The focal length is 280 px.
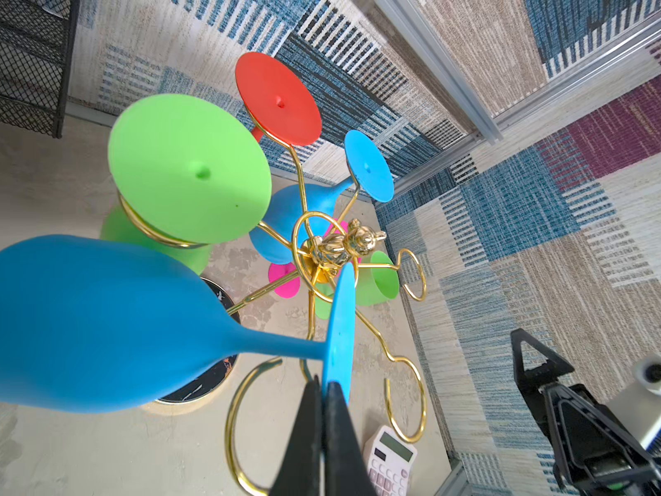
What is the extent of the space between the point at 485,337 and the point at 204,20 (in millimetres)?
843

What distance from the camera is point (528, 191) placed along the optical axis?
2.225 ft

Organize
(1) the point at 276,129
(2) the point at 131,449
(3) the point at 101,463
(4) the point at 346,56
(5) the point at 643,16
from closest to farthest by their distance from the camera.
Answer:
(1) the point at 276,129
(3) the point at 101,463
(2) the point at 131,449
(4) the point at 346,56
(5) the point at 643,16

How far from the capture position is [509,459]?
684 mm

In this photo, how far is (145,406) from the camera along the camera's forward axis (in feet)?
1.09

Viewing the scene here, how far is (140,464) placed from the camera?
1.027ft

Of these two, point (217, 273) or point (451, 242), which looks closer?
point (217, 273)

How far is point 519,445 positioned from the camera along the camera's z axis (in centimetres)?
67.2

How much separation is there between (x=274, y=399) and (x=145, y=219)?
1.343 ft

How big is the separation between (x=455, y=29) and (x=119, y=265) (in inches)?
22.57

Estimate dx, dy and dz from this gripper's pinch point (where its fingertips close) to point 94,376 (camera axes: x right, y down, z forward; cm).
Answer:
(-9.2, 0.0, 1.6)

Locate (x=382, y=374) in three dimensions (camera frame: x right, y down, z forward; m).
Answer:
(0.118, 0.272, 0.651)

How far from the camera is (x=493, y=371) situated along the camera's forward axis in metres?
0.71

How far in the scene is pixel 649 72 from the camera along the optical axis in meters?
0.55

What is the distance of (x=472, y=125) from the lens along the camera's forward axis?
0.72 meters

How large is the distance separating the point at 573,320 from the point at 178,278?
2.547 feet

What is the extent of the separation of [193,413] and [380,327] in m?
0.46

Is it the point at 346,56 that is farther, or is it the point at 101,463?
the point at 346,56

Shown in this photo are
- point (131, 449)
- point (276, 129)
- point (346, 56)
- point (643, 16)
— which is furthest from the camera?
point (643, 16)

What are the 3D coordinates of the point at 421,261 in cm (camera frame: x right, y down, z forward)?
(27.8, 3.5, 86.6)

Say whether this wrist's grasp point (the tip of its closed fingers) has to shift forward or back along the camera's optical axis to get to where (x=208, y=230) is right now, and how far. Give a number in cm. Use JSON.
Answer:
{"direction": "forward", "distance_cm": 3.6}

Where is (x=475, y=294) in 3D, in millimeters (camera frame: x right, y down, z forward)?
(386, 114, 754)

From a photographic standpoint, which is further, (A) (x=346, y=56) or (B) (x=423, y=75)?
(B) (x=423, y=75)

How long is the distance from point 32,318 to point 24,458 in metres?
0.27

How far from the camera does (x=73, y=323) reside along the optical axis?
0.11 m

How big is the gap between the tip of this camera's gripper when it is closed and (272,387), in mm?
404

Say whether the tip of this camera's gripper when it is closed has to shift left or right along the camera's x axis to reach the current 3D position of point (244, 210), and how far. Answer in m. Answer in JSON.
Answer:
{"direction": "left", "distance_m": 0.043}
